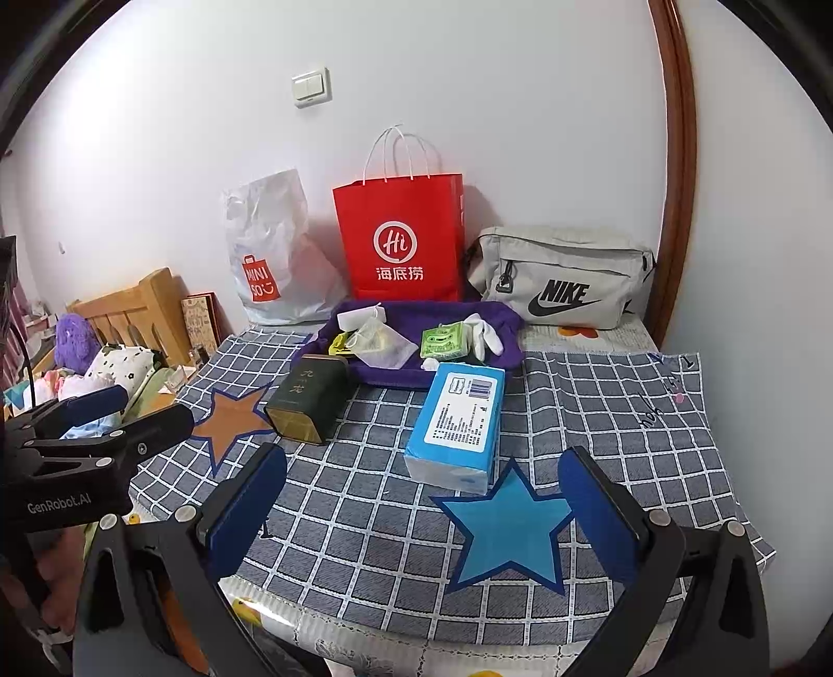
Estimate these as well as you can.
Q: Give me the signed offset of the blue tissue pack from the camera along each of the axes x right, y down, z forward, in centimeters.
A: 2.7, 9.8, 31.7
